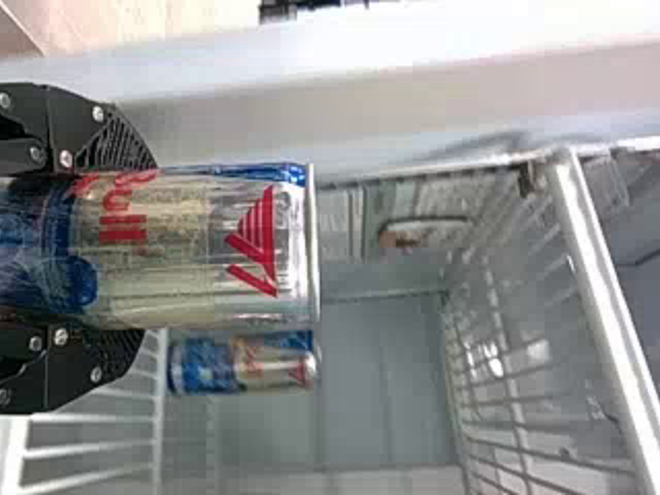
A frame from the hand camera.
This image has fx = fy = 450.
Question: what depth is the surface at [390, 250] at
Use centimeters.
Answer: 39.7 cm

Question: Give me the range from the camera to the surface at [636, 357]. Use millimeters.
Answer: 198 mm

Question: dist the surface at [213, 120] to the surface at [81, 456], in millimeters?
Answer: 211 mm

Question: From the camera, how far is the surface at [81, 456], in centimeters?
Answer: 25.4 cm

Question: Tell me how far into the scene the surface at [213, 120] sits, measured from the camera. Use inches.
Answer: 8.5 in

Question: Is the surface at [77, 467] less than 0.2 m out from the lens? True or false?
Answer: false

